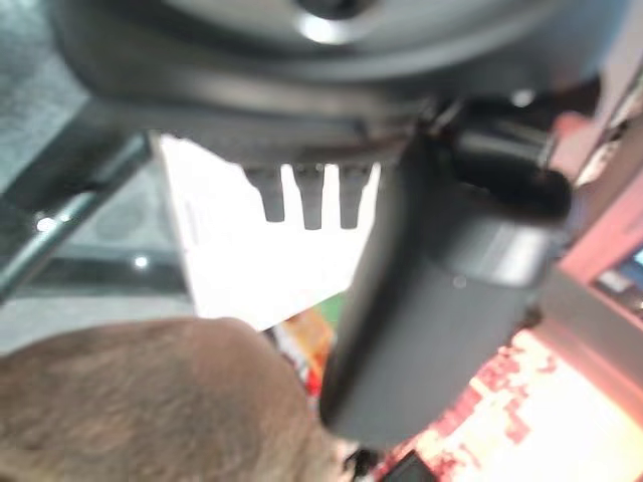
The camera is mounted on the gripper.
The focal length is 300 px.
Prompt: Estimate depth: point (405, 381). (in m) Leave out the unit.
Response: 0.070

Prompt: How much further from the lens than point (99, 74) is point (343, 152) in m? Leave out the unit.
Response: 0.030

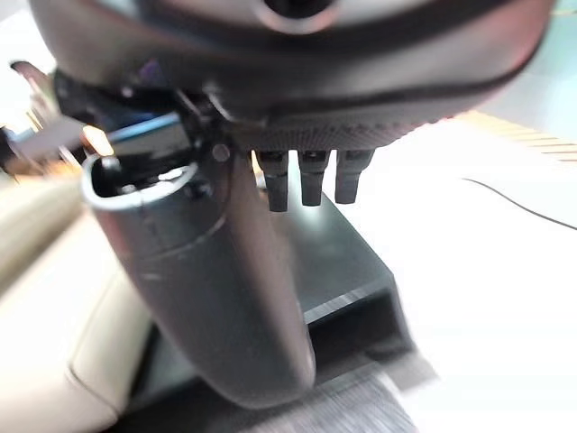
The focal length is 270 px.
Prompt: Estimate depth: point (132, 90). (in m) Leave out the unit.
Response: 0.050

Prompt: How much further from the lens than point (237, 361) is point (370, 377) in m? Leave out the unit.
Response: 0.369

